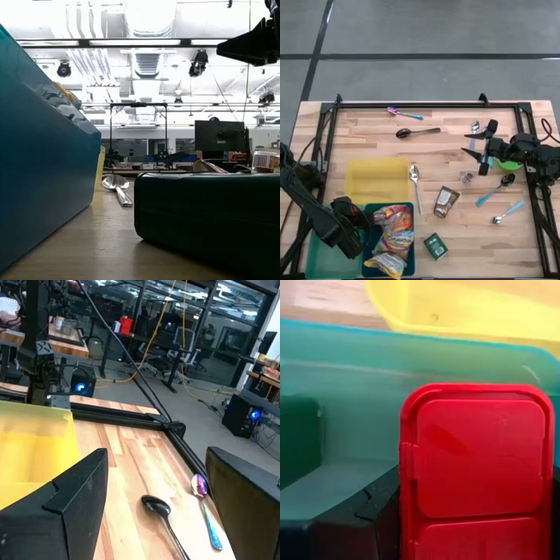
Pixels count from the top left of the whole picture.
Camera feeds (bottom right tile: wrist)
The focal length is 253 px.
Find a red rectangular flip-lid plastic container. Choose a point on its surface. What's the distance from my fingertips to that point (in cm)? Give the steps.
Where the fingertips would meet: pixel (470, 466), depth ≈ 11.0 cm
Red rectangular flip-lid plastic container: pixel (476, 470), depth ≈ 7.1 cm
Forward = object depth - fingertip depth = 7.1 - 11.0 = -3.9 cm
Right of the fingertips ≈ -0.2 cm
Down from the fingertips ≈ -0.6 cm
Total distance = √(forward² + right² + down²) = √((-3.9)² + (-0.2)² + (-0.6)²) = 4.0 cm
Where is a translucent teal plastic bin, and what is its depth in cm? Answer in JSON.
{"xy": [430, 366], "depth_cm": 15.7}
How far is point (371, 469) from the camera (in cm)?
16.1
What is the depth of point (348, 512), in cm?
6.2
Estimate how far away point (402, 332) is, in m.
0.154
